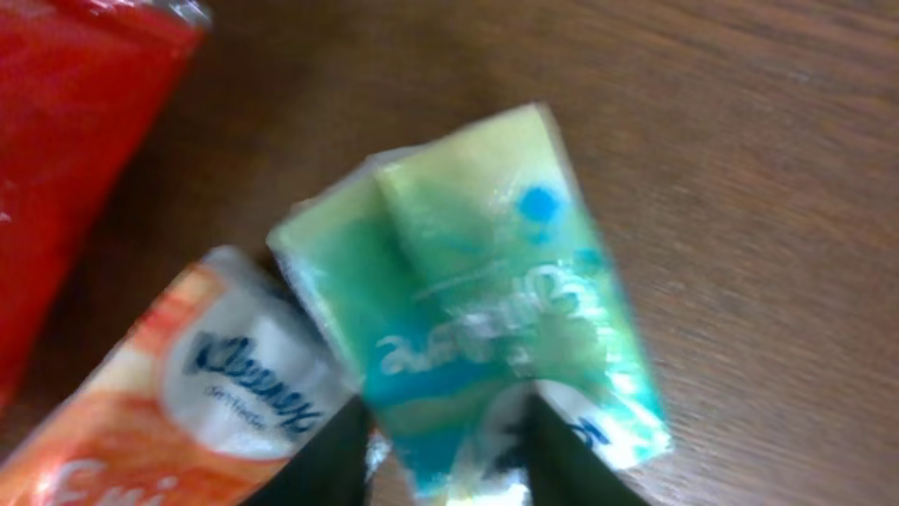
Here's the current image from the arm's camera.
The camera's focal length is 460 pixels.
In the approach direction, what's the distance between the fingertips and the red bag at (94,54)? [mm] Around 13 mm.
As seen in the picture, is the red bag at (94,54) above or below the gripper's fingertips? Above.
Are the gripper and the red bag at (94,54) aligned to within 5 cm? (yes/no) No.
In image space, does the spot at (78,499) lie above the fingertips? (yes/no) No.
